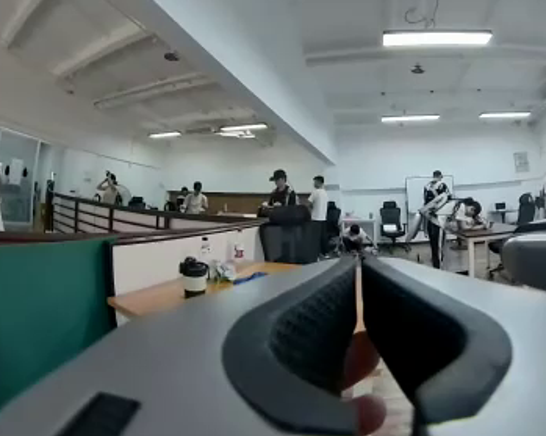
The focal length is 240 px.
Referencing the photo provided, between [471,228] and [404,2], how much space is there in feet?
9.442

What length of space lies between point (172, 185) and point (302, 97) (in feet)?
15.325

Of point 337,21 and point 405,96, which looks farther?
point 405,96

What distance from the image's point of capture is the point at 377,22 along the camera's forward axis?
2.075 m

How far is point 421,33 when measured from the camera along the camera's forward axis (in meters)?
1.388

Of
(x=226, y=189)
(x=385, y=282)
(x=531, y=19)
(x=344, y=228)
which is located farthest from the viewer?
(x=226, y=189)

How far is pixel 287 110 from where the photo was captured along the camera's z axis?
8.458ft

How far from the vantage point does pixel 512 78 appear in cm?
227.9

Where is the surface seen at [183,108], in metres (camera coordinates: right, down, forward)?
(-2.120, -2.303, 5.076)

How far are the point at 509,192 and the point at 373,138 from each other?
12.018 ft

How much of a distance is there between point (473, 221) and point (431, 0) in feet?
9.122

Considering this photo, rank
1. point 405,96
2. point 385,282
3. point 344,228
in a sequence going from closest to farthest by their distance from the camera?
point 385,282 → point 405,96 → point 344,228

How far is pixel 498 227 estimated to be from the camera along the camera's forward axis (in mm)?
1976

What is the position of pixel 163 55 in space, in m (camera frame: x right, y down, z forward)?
(-1.936, -2.400, 3.270)

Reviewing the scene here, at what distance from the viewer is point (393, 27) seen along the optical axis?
2.082m

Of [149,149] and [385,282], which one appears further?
[149,149]

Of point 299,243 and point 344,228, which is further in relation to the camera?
point 344,228

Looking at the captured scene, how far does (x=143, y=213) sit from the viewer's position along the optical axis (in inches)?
135.48

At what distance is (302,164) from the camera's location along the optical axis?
17.601 feet

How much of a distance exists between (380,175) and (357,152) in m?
0.769

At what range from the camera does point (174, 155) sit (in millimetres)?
6404

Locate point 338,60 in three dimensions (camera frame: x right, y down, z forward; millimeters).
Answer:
(829, -2229, 2771)

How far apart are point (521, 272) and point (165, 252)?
1320mm
